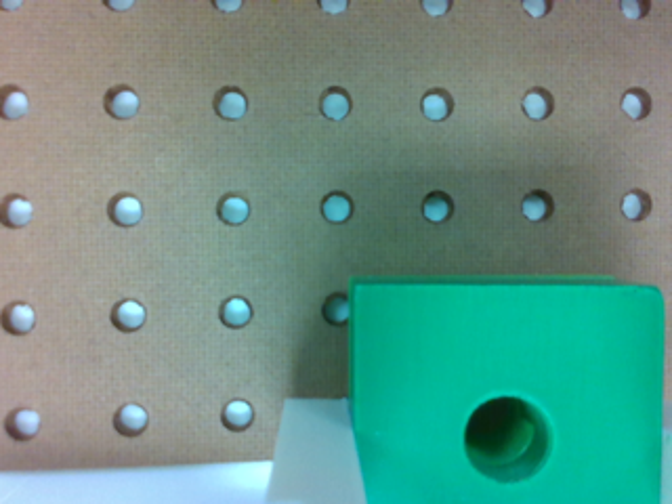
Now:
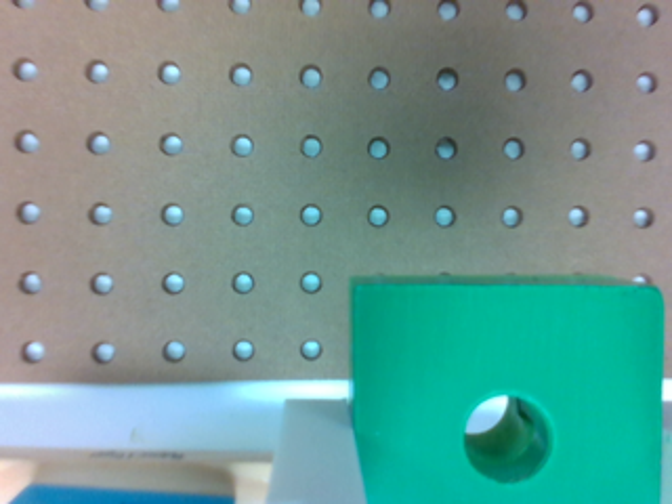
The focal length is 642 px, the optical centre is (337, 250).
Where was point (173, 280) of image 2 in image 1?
[128, 310]
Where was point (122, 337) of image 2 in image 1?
[52, 399]
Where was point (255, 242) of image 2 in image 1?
[252, 250]
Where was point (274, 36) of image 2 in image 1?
out of view
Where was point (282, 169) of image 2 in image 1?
[292, 137]
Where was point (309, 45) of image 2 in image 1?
out of view
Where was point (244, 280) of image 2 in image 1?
[237, 308]
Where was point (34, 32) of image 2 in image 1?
out of view
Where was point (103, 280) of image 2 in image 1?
[21, 313]
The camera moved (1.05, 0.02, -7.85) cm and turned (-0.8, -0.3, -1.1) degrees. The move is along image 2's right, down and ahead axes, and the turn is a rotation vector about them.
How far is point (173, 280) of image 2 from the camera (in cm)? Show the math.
Same point in image 1: (128, 310)
Lens distortion: small
With the camera's turn undone = (128, 310) rotated by (0.8, 0.3, 1.1) degrees = (131, 297)
Parallax in x = 131 - 173 = -42 px
Pixels from centre = 131 - 337 = -206 px
Depth = (focal length × move right - pixels from centre × move ahead) / parallax = (642 × 1.05 - (-206) × (-7.85)) / (-42) = (674.1 - 1617.1) / (-42) = -943 / (-42) = 22.5 cm
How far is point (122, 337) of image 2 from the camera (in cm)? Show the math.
Same point in image 1: (52, 399)
Lens distortion: small
With the camera's turn undone = (52, 399) rotated by (0.8, 0.3, 1.1) degrees = (54, 384)
Parallax in x = 54 - 122 = -68 px
Pixels from centre = 54 - 337 = -283 px
Depth = (focal length × move right - pixels from centre × move ahead) / parallax = (642 × 1.05 - (-283) × (-7.85)) / (-68) = (674.1 - 2221.55) / (-68) = -1547.45 / (-68) = 22.8 cm
